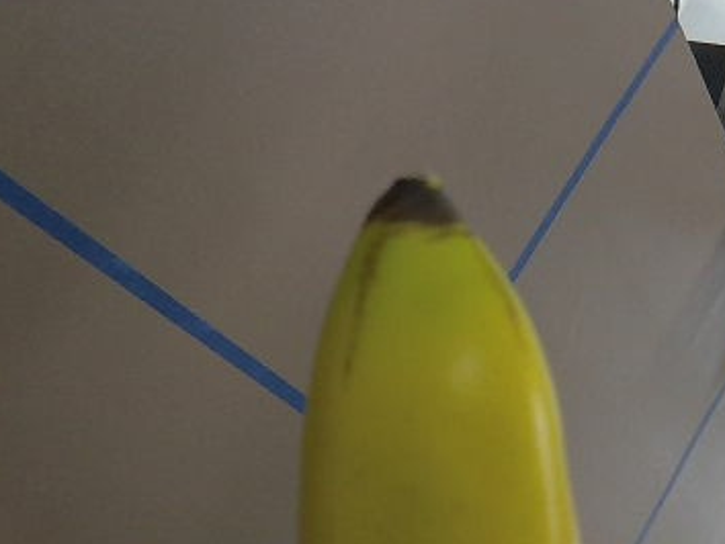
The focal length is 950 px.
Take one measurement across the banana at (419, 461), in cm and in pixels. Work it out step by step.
Actual size ≈ 3.6 cm
Edges: (304, 464), (564, 458)
Size in the image = √((564 - 304)² + (464 - 458)²) = 260 px
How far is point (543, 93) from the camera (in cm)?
63.3
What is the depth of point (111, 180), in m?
0.44
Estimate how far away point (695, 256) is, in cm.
84.3
